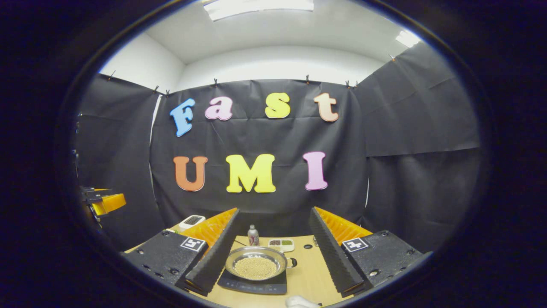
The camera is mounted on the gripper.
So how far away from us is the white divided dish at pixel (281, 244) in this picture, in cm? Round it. 70 cm.
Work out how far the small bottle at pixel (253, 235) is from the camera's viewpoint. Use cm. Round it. 65 cm.
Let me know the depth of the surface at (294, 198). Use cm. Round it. 91 cm.
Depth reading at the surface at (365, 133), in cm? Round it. 94 cm.
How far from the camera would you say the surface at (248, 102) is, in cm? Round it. 107 cm.
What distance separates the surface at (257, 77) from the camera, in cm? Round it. 119 cm.
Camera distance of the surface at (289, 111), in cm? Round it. 105 cm.
